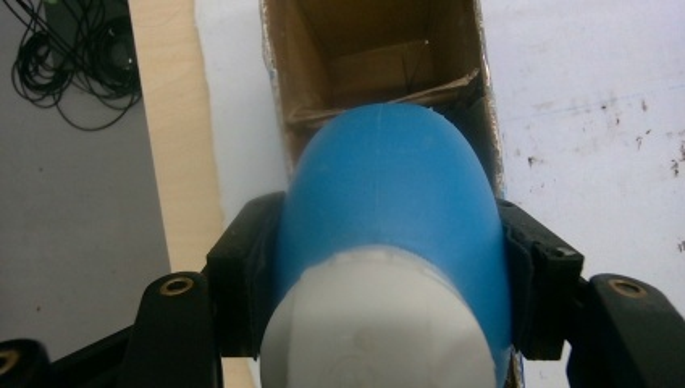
What depth would a depth sensor at the camera report for the spot at pixel <222, 303>? Use centimetres. Answer: 7.3 cm.
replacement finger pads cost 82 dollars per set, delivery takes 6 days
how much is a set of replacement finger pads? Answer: A set costs 82 dollars.
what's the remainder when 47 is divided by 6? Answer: The remainder is 5.
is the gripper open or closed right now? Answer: partly open, around an object
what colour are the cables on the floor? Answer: The cables are black.
The bottle at <391, 194> vs the spot at pixel <627, 126>, which is nearer the lens? Answer: The bottle at <391, 194>.
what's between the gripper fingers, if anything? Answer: a rounded blue and white object
When you look at this photo, can you tell me which of the two, the spot at pixel <635, 185> or the spot at pixel <361, 168>, is positioned farther away from the camera that took it? Answer: The spot at pixel <635, 185>.
